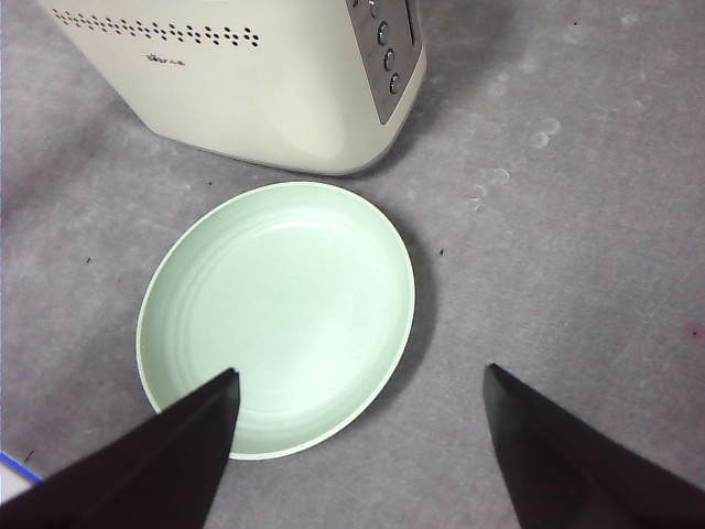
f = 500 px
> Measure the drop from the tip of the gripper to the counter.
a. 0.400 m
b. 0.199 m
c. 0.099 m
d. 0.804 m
b. 0.199 m
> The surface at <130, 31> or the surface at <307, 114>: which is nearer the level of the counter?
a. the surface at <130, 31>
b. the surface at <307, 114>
b. the surface at <307, 114>
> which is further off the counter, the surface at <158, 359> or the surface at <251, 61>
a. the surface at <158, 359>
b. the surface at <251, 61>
b. the surface at <251, 61>
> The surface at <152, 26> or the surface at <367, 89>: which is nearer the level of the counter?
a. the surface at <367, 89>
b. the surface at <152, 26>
a. the surface at <367, 89>
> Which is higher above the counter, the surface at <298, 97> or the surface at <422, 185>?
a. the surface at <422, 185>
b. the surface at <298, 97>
b. the surface at <298, 97>
